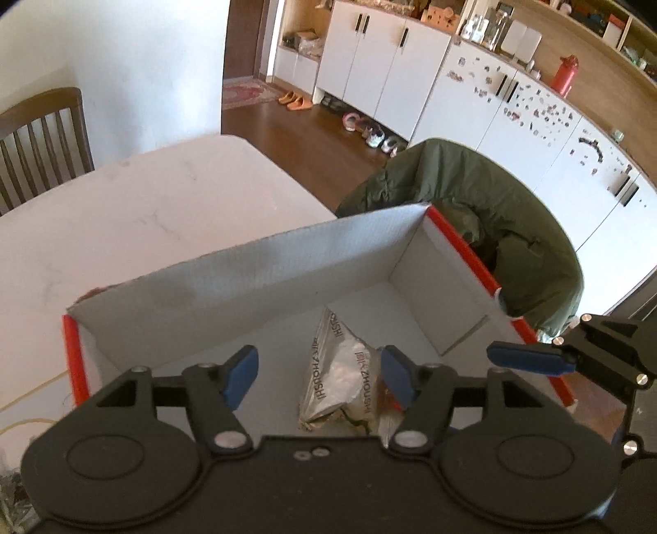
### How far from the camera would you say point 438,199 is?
59.4cm

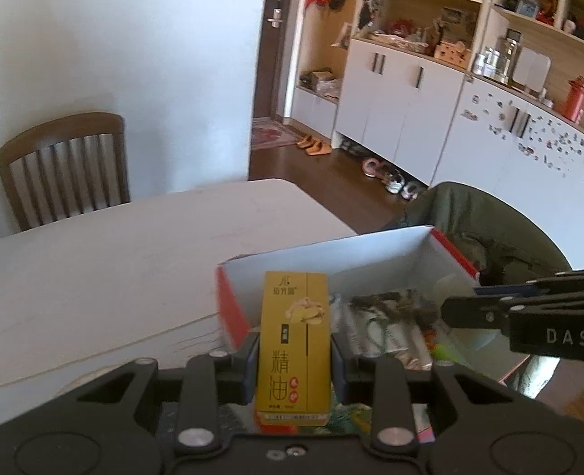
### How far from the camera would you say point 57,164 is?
90.2cm

